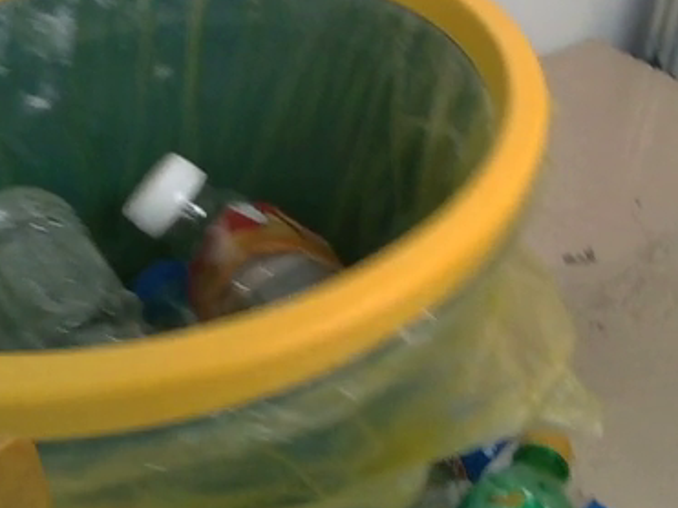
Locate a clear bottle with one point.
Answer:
(19,267)

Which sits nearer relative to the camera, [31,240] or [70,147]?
[31,240]

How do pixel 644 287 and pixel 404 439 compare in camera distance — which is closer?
pixel 404 439

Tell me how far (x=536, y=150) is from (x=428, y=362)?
0.069 meters

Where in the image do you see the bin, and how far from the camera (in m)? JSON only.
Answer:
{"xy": [265, 346], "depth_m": 0.155}

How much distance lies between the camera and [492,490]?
34.0 cm

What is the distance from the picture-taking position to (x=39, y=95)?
0.345 m

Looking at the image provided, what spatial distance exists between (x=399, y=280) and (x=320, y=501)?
0.245 feet

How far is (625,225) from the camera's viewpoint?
2.032 ft

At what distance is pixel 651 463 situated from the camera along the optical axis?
1.498 feet

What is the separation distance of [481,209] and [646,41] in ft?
2.730

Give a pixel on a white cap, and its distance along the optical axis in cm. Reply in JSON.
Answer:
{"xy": [167, 196], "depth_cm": 33.5}

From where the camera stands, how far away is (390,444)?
0.204 m

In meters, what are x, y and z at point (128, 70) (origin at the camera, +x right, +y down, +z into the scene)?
(-0.106, -0.093, 0.362)

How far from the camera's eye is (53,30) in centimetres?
33.7

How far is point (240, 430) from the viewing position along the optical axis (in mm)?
162

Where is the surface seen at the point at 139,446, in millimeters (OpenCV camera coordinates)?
(-42, 41, 157)

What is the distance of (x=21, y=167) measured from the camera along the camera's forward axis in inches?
13.80

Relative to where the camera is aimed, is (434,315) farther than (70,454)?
Yes

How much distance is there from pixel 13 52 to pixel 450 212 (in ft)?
0.800
